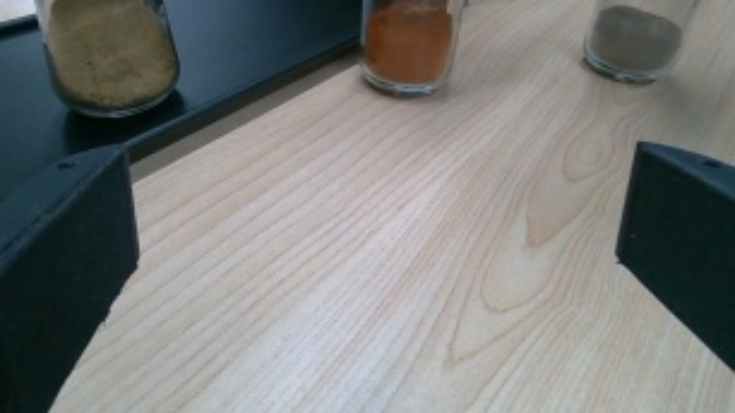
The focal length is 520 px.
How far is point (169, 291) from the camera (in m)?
0.20
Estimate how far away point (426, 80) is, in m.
0.32
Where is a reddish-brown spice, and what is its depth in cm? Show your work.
Pixel: (409, 34)
Edges: (366, 43), (450, 43)
Size in pixels = 450 − 366 = 84 px
Actual size ≈ 5.0 cm
Depth = focal length × actual size ÷ size in pixels = 520 × 5.0 ÷ 84 = 31.0 cm
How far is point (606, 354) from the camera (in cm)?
18.8
